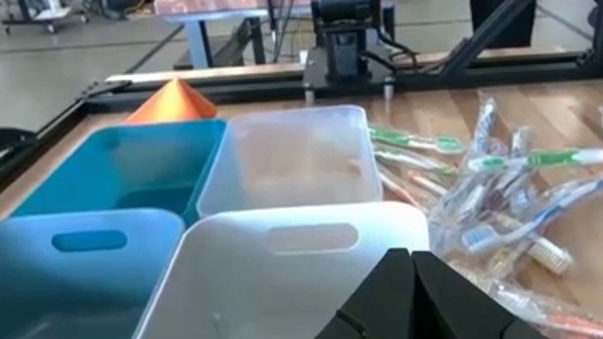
What distance separates the spot at pixel (x=591, y=72) from the camera, in centimeters? Number only.
68.6

Depth of the spot at pixel (x=376, y=109) from the viewer, in centimeters? Number only.
66.7

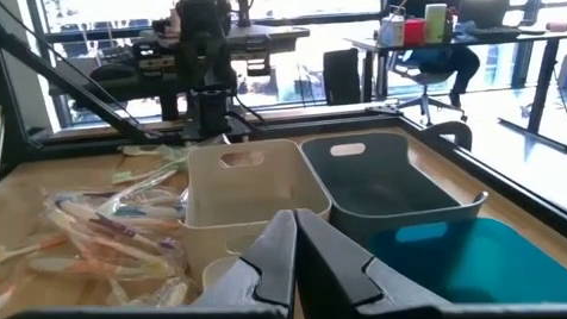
What distance separates the spot at pixel (x=69, y=143) from the camera, in centimeters? Number only.
71.3

Depth of the spot at pixel (x=175, y=273) from the viewer, in centimeters? Number only.
34.9

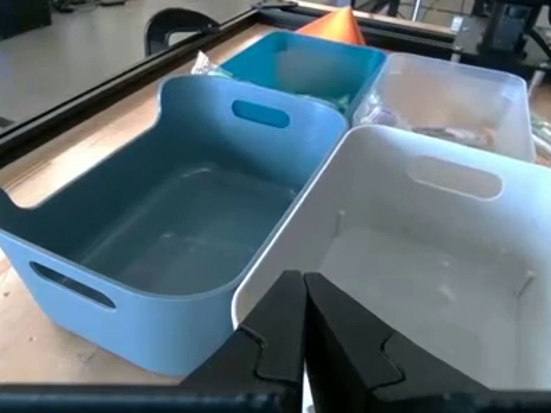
What distance separates the spot at pixel (x=134, y=46) from the camera, in centimeters? Number only.
308.2

Depth of the spot at pixel (x=533, y=260) from the viewer, in centimeters? Number only.
28.1

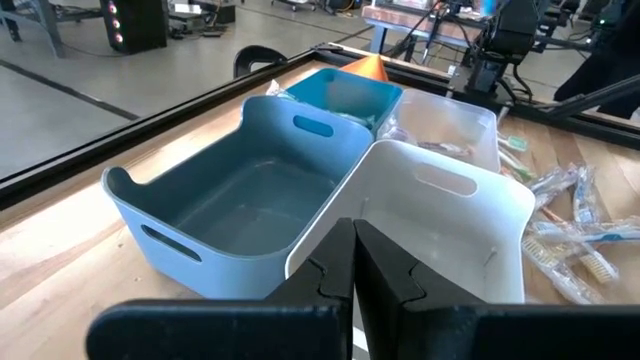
What distance separates the spot at pixel (x=108, y=30) from the camera, in centimeters? Number only.
289.5

Depth of the spot at pixel (x=120, y=272) from the viewer, in centimeters? Number only.
24.4

